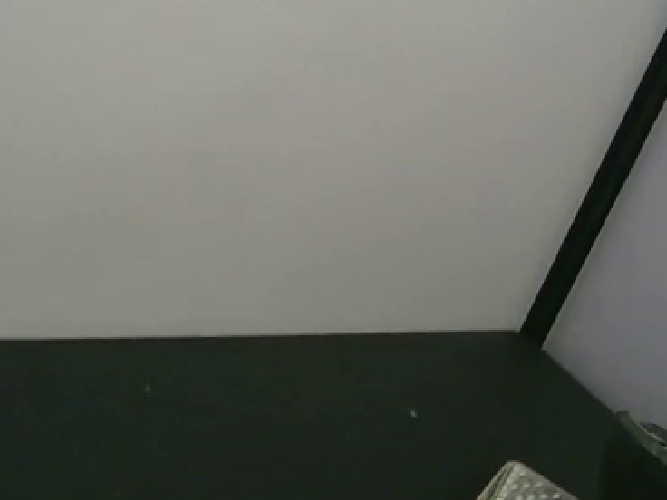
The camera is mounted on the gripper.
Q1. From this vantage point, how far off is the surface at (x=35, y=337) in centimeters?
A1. 74.7 centimeters

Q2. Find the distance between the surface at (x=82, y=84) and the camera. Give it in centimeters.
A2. 63.4 centimeters

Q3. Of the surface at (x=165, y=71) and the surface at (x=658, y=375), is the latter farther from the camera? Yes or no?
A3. yes

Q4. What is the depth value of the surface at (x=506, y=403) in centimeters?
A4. 89.9 centimeters

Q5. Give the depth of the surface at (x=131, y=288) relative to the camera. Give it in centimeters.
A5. 77.3 centimeters

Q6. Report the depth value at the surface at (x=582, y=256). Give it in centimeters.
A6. 106.2 centimeters

